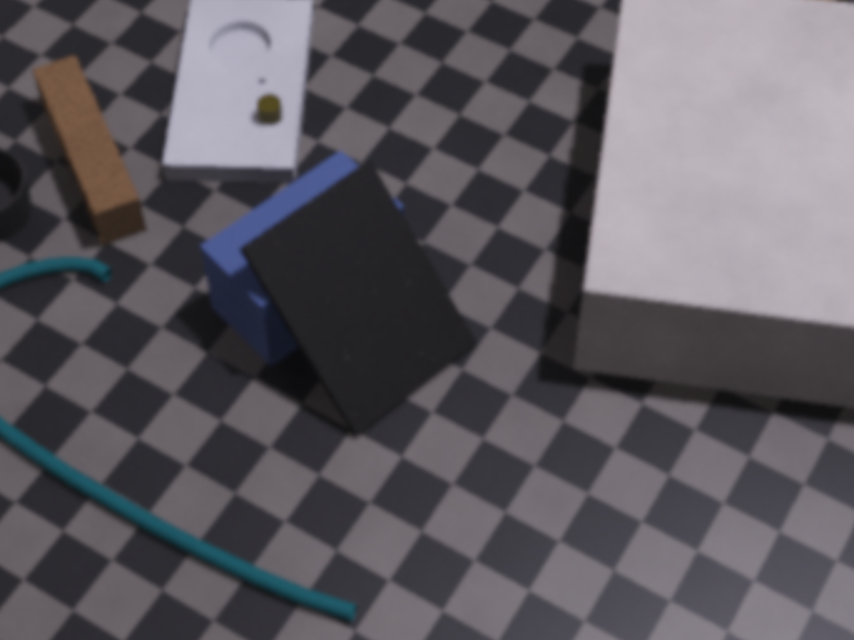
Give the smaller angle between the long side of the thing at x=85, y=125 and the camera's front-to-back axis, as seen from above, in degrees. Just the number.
24

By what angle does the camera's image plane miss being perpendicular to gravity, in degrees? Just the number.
33

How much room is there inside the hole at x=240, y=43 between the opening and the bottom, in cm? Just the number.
0.6

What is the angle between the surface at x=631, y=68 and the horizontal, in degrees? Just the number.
0

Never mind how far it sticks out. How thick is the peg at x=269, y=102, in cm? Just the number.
1.1

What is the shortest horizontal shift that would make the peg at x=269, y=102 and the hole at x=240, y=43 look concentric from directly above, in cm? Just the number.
4.8

